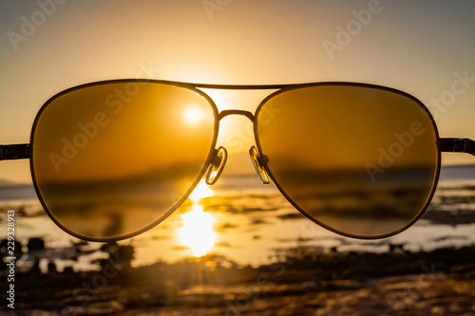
Question: the spot at <145, 101> further than 300 millimeters from cam
Answer: no

Question: i need the depth for the nose pad located at <217, 165>
Answer: 187 millimeters

Question: Need depth of the nose bridge from the camera.
Answer: 190 millimeters

Question: From this vantage point, how far off is the spot at <158, 197>?
Answer: 184 millimeters

Question: What depth does the camera see the spot at <402, 204> at?
Answer: 186 millimeters

